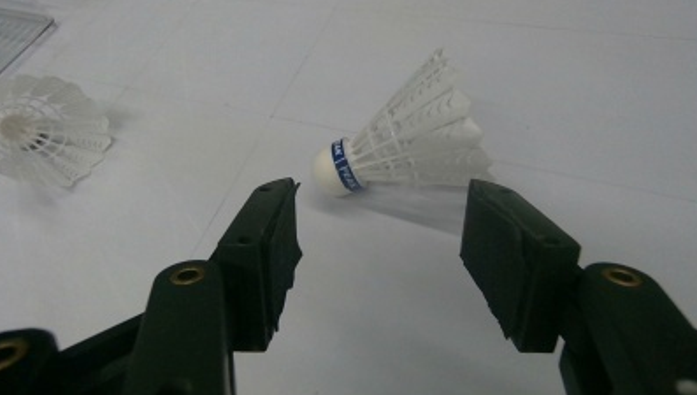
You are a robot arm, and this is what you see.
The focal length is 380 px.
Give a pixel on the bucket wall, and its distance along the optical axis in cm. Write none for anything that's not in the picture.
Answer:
none
